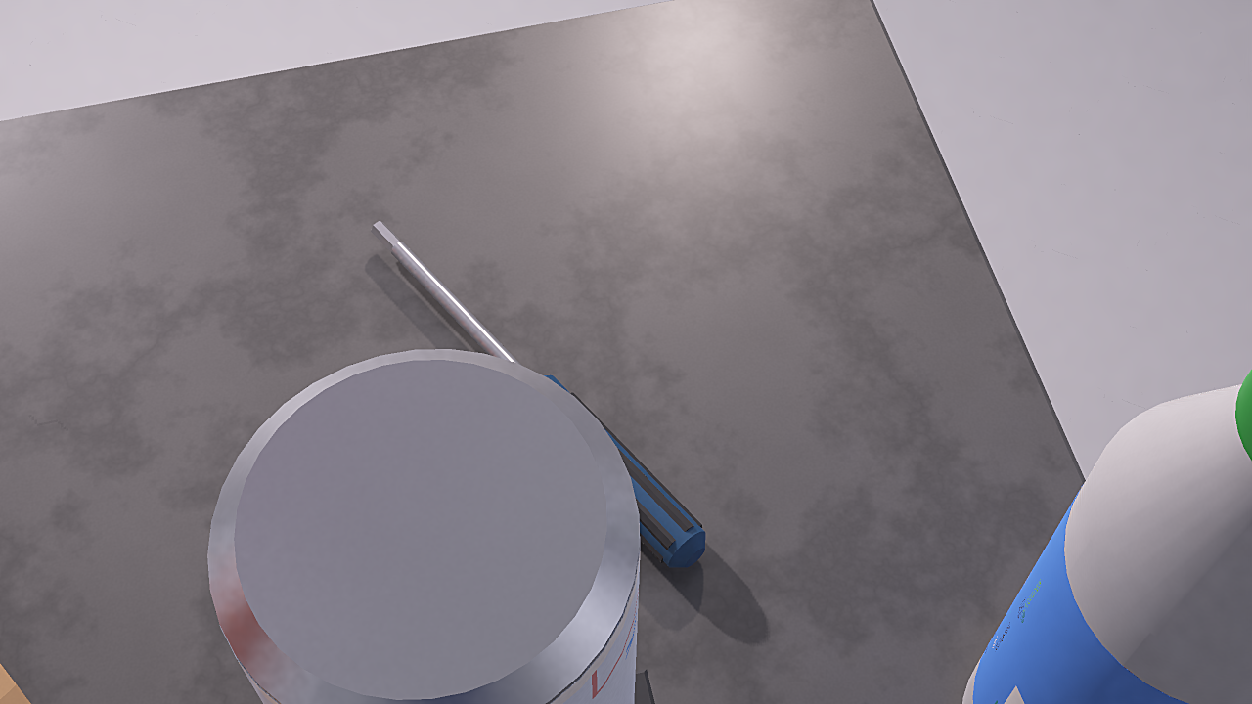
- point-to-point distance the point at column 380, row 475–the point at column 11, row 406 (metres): 0.27
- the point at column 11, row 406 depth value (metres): 0.43
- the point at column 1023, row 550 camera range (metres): 0.41
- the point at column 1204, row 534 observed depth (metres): 0.26
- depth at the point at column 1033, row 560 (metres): 0.41
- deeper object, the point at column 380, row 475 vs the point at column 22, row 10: point at column 22, row 10
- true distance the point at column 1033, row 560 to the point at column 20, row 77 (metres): 1.43
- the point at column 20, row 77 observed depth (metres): 1.59
